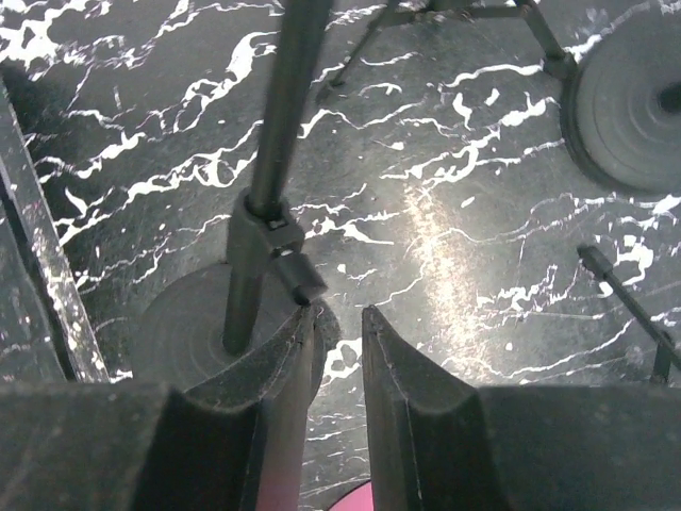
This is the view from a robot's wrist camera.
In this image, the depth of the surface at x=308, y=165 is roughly 28.6 centimetres.
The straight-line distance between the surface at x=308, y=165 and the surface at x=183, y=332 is 13.5 centimetres.
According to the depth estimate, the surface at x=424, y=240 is 28.3 centimetres from the camera.
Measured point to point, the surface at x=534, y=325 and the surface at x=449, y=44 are 19.5 centimetres apart.
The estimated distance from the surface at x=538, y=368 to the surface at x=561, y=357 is 1.7 centimetres.
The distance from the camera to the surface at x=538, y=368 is 28.3 centimetres.
